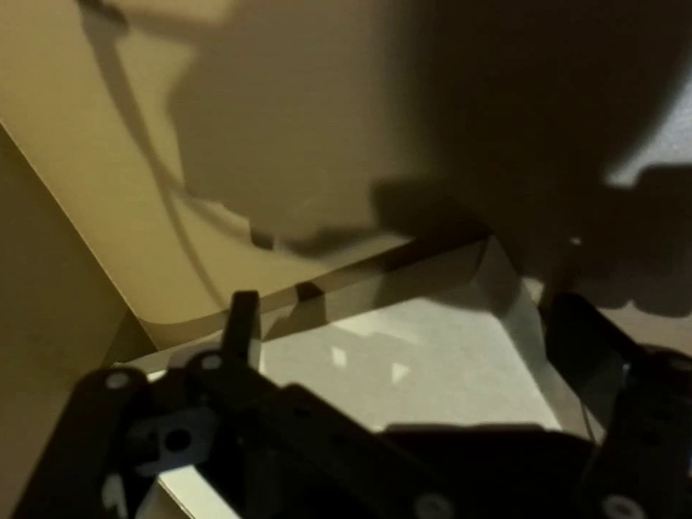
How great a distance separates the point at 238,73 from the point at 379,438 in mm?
148

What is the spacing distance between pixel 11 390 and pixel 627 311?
0.857ft

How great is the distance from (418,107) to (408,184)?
0.090 feet

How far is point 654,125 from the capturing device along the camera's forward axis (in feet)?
0.505

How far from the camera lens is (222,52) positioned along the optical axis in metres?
0.188

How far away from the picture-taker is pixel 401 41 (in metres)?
0.164

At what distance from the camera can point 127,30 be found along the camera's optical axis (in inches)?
7.76

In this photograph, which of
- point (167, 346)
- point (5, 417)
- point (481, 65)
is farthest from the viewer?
point (167, 346)

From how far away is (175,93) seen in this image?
204 millimetres

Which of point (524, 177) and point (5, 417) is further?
point (5, 417)

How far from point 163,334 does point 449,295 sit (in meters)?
0.190

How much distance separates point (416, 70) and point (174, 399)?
0.395ft

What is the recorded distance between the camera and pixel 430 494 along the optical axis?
0.235ft

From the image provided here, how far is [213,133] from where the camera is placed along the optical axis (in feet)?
0.677

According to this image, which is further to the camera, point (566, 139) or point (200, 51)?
point (200, 51)

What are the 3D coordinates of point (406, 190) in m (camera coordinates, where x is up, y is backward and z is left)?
(0.024, -0.188, -0.021)

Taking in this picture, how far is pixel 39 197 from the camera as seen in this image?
0.875 ft

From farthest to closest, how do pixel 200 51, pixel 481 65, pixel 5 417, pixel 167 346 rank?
pixel 167 346 > pixel 5 417 > pixel 200 51 > pixel 481 65

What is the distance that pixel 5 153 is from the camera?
0.257 metres

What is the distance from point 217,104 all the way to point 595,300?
152mm

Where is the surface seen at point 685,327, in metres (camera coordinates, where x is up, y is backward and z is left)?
(-0.022, -0.181, -0.110)

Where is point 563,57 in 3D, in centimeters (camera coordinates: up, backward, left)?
(5.6, -15.2, -6.0)

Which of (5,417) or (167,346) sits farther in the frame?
(167,346)
